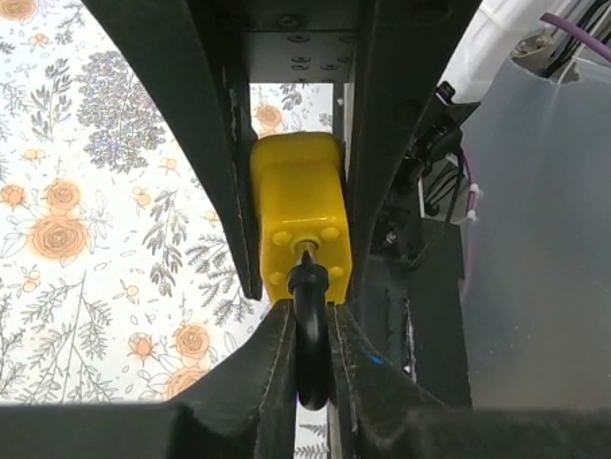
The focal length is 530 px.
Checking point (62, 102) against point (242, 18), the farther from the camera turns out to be point (62, 102).
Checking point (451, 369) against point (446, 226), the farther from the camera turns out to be point (446, 226).
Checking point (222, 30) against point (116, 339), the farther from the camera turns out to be point (116, 339).
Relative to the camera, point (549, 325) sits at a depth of 0.520 meters.
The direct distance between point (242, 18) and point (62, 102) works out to 0.431 meters.
